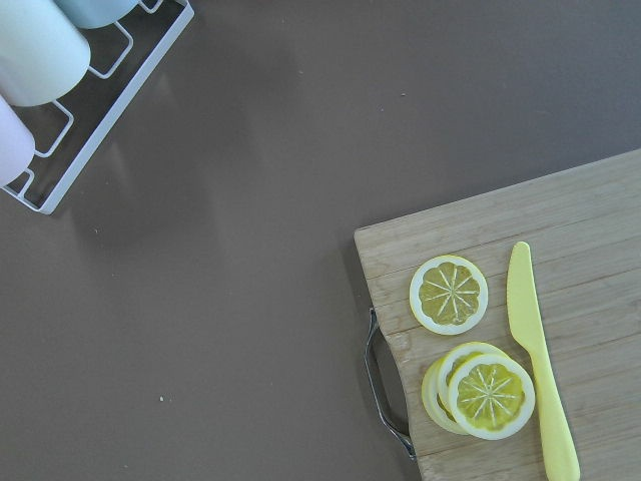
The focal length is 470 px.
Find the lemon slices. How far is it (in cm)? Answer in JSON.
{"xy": [450, 293], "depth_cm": 34.6}
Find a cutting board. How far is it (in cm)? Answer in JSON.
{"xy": [591, 214], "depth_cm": 35.0}
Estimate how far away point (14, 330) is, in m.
0.390
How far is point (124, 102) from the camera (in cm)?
41.5
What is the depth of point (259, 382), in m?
0.365
